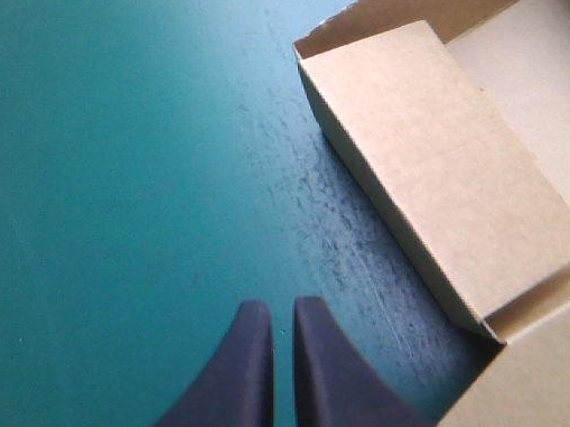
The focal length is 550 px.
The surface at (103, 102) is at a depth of 48.9 cm.
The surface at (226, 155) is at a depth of 45.2 cm.
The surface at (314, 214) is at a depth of 42.4 cm.
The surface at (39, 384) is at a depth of 43.3 cm.
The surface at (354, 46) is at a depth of 34.8 cm.
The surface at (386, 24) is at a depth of 36.9 cm.
